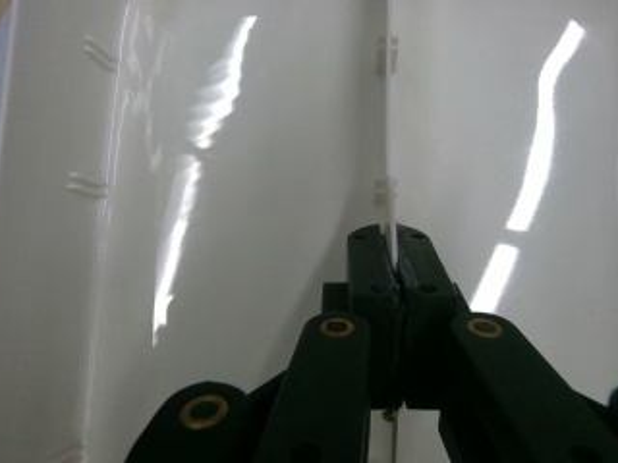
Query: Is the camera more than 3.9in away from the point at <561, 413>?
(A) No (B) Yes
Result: (A) No
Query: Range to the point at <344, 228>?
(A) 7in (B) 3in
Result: (A) 7in
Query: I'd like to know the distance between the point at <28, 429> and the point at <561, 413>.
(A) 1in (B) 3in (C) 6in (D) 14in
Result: (C) 6in
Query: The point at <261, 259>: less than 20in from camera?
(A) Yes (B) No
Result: (A) Yes
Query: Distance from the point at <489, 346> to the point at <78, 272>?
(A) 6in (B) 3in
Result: (A) 6in
